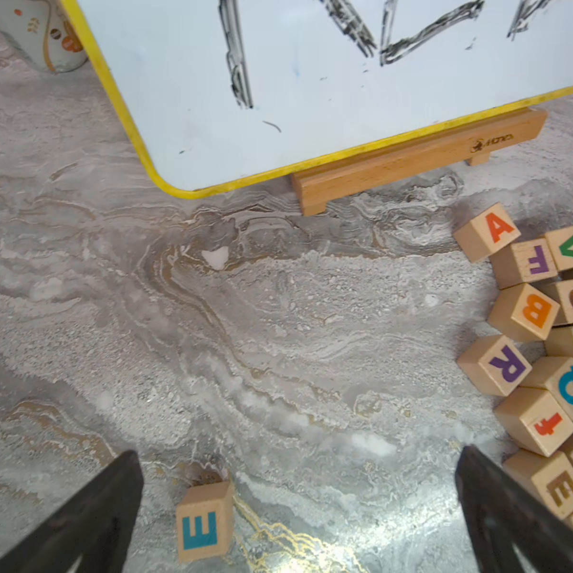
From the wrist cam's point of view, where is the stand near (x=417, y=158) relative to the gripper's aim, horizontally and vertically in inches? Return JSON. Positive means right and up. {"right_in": 3.2, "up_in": 2.3}
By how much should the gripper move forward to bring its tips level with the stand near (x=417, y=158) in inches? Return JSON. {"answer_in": 6.9}
